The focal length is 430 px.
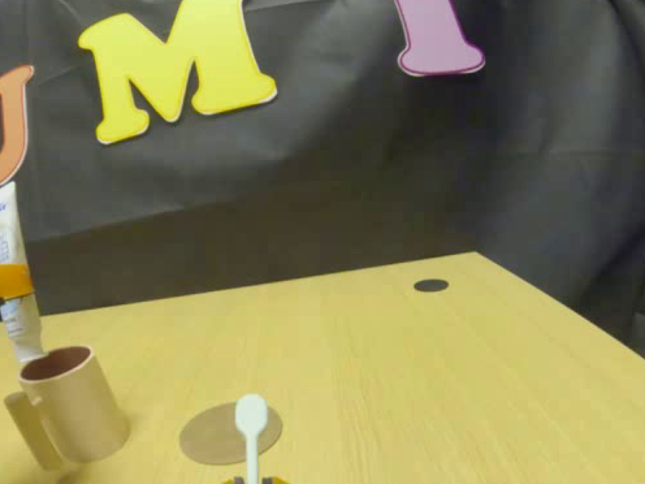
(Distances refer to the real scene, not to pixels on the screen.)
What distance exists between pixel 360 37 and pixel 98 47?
19.45 inches

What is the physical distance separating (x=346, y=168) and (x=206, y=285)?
1.132ft

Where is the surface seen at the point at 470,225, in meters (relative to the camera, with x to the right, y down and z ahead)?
(0.258, -0.038, 0.698)

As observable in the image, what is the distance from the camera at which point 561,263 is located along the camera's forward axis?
0.684 metres

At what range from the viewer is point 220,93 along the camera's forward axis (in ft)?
2.161

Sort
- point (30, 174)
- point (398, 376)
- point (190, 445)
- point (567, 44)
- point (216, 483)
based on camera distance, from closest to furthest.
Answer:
point (216, 483) < point (190, 445) < point (398, 376) < point (567, 44) < point (30, 174)

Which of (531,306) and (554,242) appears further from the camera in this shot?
(554,242)

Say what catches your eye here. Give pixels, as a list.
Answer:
- toothbrush [251, 427]

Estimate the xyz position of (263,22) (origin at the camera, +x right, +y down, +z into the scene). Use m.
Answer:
(-0.085, -0.440, 0.633)

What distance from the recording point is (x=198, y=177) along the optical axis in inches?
27.12

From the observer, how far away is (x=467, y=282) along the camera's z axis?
1.955 feet

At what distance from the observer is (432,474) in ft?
0.781

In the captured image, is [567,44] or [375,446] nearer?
[375,446]

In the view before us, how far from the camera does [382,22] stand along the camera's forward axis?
2.027 feet

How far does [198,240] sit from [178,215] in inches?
2.41

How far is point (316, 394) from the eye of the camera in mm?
366

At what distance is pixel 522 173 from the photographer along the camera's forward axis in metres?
0.658

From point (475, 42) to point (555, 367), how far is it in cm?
58.7
